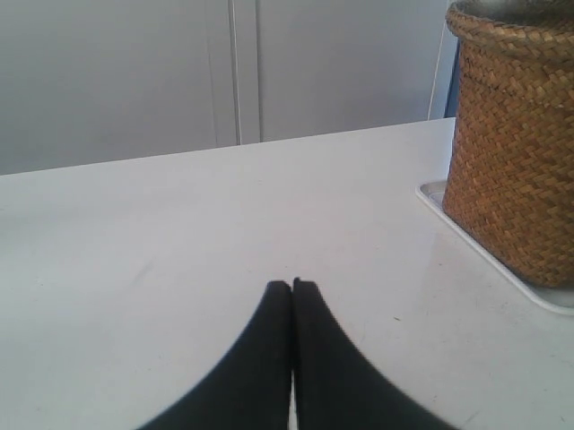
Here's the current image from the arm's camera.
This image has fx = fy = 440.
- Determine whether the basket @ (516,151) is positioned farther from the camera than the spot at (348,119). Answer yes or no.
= no
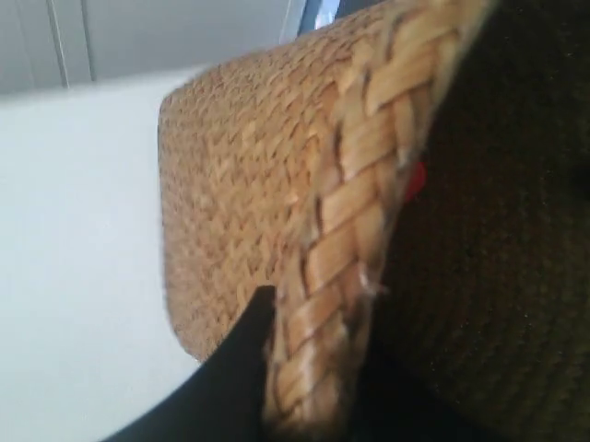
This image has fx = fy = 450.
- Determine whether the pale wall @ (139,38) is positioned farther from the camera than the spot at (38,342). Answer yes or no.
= yes
